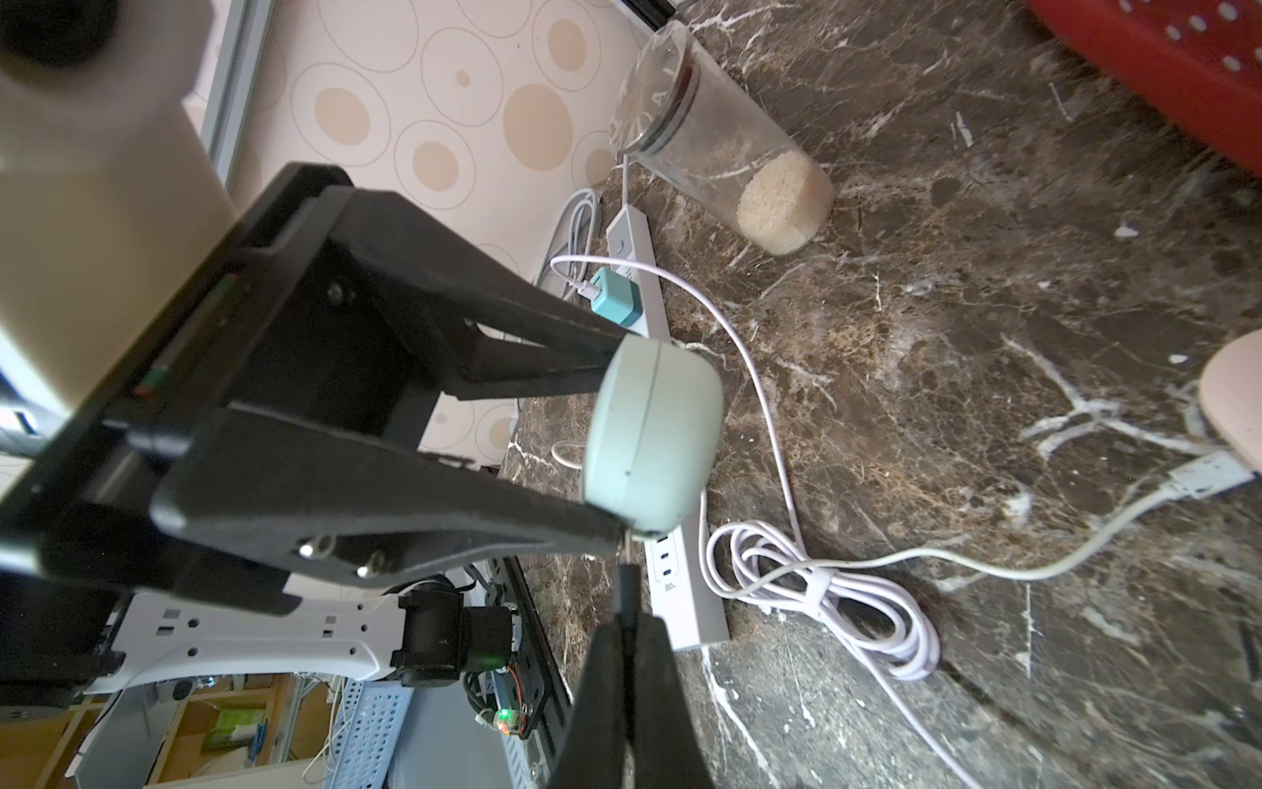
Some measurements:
**Question:** What would you say the width of the pale green earbud case at <653, 436> is, in centimeters?
**Answer:** 2.6cm

**Question:** Give the 3D distance separating the pale green earbud case at <653, 436> and the white power strip at <639, 253>. In centimeters, please.
**Answer:** 41.6cm

**Question:** Is it the white power strip at <639, 253> or the thin black plug at <625, 582> that's closer to the camera?
**Answer:** the thin black plug

